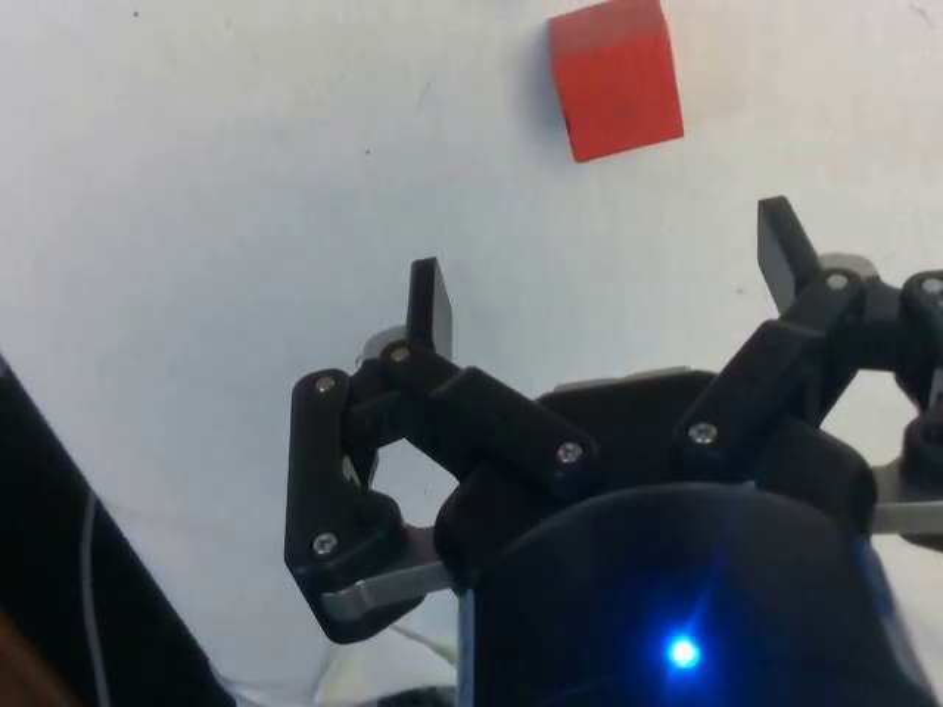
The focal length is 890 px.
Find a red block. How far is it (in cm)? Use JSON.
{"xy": [610, 47], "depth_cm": 36.9}
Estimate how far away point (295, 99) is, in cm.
44.3
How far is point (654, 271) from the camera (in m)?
0.496
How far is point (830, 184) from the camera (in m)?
0.457
